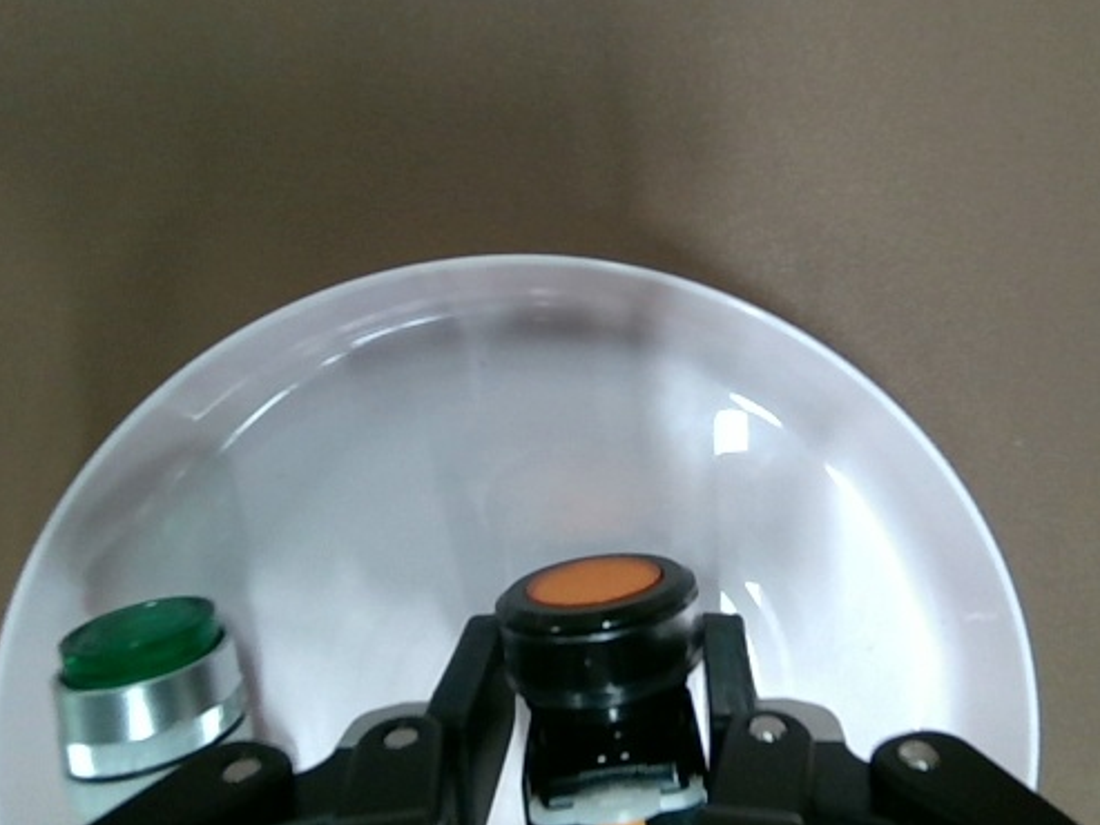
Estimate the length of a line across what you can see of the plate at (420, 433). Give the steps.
Actual span ≈ 16.1 cm
Edges: (19, 584), (970, 502)
Span in the image = √((970 - 19)² + (584 - 502)²) = 955 px
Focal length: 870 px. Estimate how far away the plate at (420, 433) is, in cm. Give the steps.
Distance = focal length · actual span / span in the image = 870 · 16.1 / 955 = 14.7 cm
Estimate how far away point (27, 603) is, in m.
0.14
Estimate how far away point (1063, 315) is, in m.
0.17
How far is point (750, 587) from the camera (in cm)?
16.2
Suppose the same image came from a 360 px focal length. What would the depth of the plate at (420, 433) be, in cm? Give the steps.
Distance = focal length · actual span / span in the image = 360 · 16.1 / 955 = 6.1 cm
